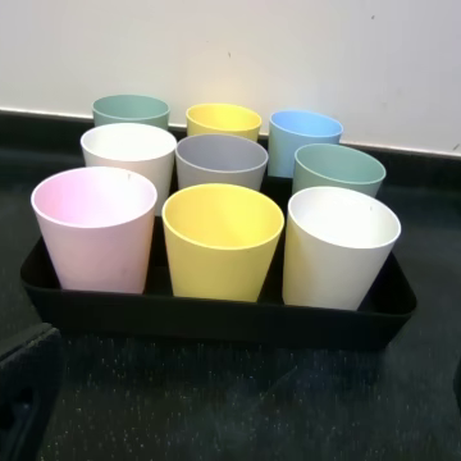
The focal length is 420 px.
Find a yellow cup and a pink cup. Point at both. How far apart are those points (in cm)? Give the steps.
Yellow cup: pixel (223, 219), depth ~ 28.7 cm
Pink cup: pixel (91, 202), depth ~ 28.4 cm
Gap in the image plane ~ 9.1 cm
Depth gap = 28.7 - 28.4 = 0.3 cm
Straight-line distance = sqrt(gap in the image plane**2 + depth gap**2) = sqrt(9.1**2 + 0.3**2) = 9.1 cm
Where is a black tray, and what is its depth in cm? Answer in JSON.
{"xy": [151, 314], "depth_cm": 26.2}
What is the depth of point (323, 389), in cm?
25.9
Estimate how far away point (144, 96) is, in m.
0.421
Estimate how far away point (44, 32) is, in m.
0.418
